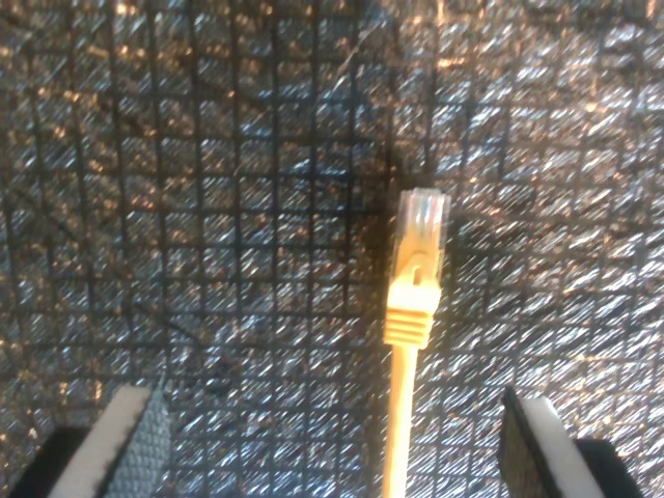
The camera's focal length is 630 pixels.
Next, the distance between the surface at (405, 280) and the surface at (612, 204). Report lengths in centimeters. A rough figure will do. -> 5
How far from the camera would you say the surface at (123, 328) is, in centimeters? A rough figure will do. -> 16
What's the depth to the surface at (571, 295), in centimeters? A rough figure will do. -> 16
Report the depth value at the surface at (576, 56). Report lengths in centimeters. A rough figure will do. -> 14
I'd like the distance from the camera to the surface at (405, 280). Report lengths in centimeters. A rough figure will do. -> 14
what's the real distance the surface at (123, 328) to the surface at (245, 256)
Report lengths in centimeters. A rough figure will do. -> 4
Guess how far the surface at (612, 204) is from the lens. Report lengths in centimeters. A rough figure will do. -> 15
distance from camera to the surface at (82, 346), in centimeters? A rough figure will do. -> 16
